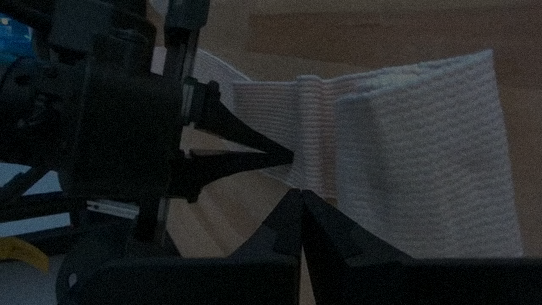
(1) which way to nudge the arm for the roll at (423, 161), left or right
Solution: Looks like right.
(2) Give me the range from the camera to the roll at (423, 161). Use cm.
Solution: Close to 11 centimetres.
